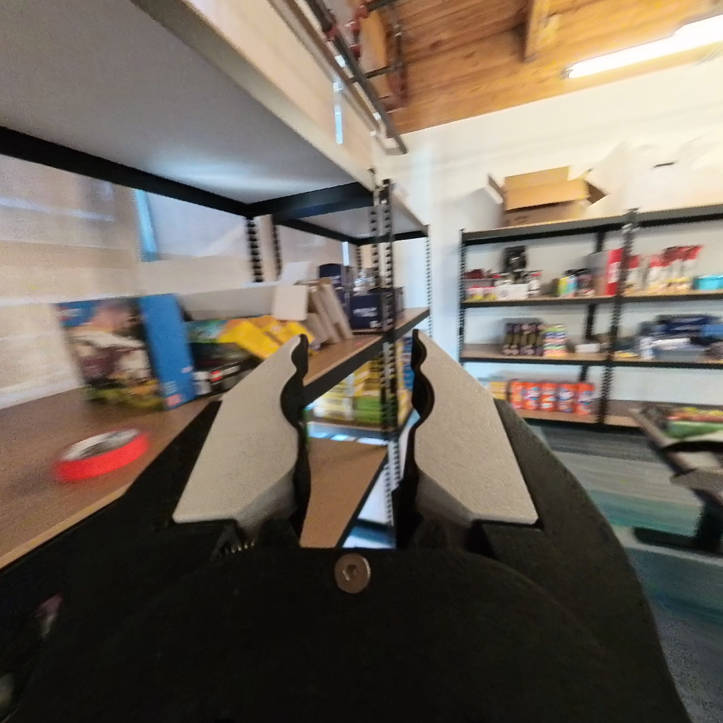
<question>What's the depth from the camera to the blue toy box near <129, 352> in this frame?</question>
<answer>0.586 m.</answer>
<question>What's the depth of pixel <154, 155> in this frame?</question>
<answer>0.832 m.</answer>
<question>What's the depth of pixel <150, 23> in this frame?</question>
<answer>0.395 m.</answer>
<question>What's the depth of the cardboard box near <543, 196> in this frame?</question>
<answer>2.419 m.</answer>
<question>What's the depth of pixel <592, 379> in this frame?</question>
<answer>3.131 m.</answer>
